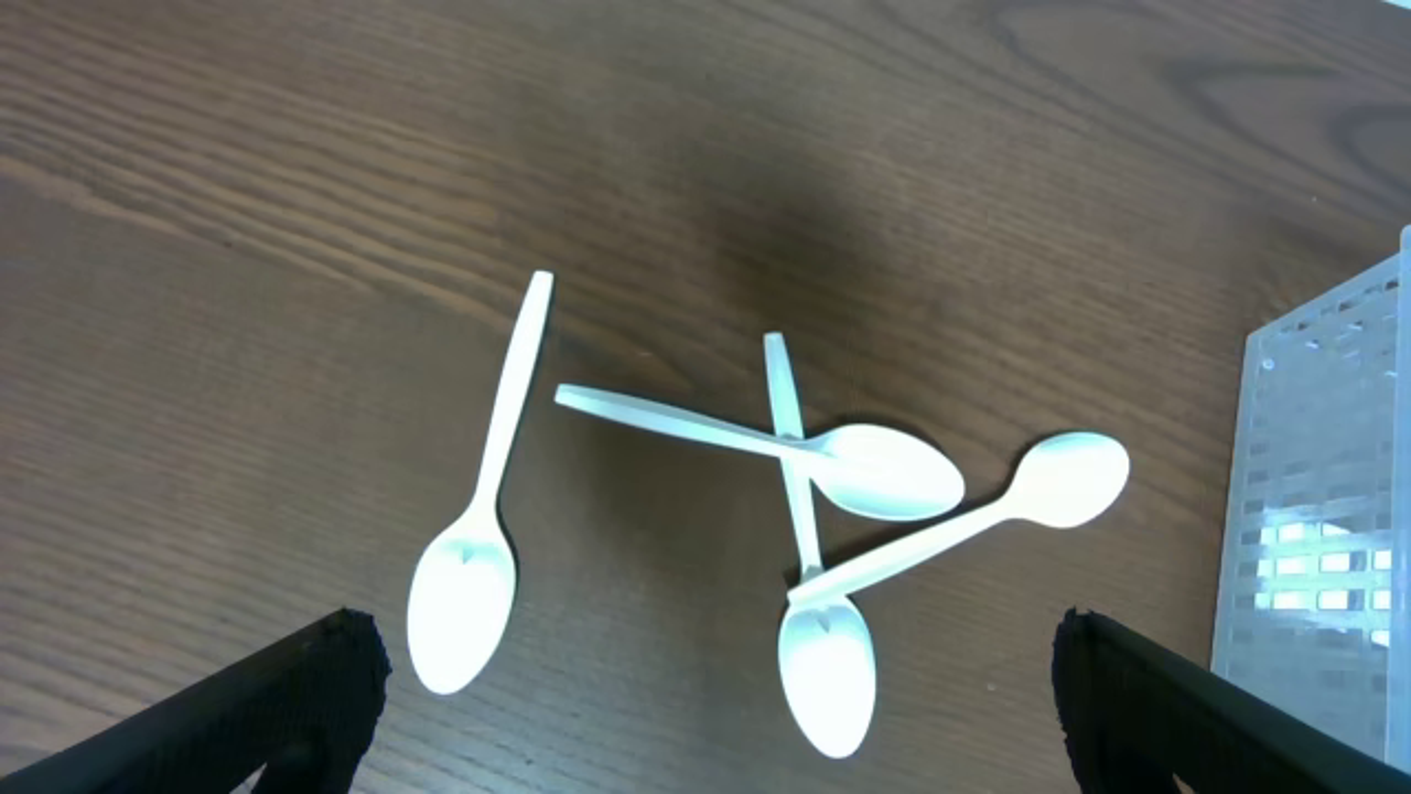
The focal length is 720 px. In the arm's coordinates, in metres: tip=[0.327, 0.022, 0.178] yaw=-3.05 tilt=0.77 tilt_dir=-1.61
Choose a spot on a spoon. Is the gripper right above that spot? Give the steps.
Spoon: at (464, 581)
Spot straight below the gripper: (642, 632)
Offset right in the picture ≈ -0.067 m
Offset up in the picture ≈ 0.017 m
Picture right, in the arm's axes = (cos(yaw), sin(yaw)) = (cos(-3.05), sin(-3.05)) = (-0.996, -0.091)
Picture up, in the arm's axes = (-sin(yaw), cos(yaw)) = (0.091, -0.996)
Move = offset right × picture right + offset up × picture up = -0.067 × (-0.996, -0.091) + 0.017 × (0.091, -0.996) = (0.068, -0.011) m
Target = tip + move = (0.327, 0.022) + (0.068, -0.011) = (0.395, 0.011) m
Distance to move = √(0.068² + (-0.011)²) = 0.069 m
Lined up (within 0.02 m)? 0.069 ≥ 0.02, so no
